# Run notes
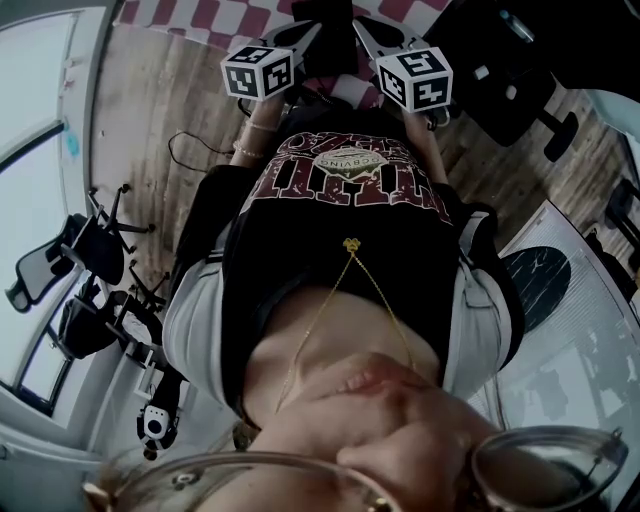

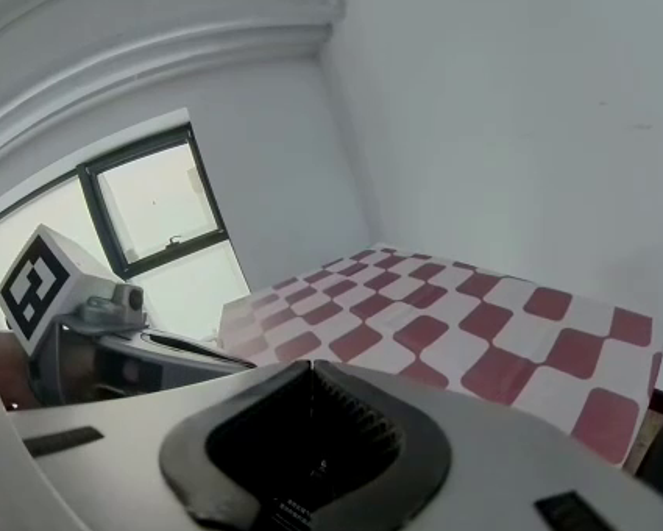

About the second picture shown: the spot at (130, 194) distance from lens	1.37 m
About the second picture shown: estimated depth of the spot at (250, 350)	0.45 m
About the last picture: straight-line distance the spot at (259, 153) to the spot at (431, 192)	1.11 m
